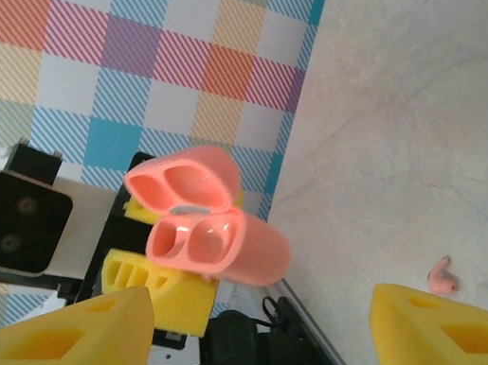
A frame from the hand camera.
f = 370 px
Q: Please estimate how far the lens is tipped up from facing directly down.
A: 71 deg
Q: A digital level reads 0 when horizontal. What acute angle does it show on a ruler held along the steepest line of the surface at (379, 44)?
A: 0 deg
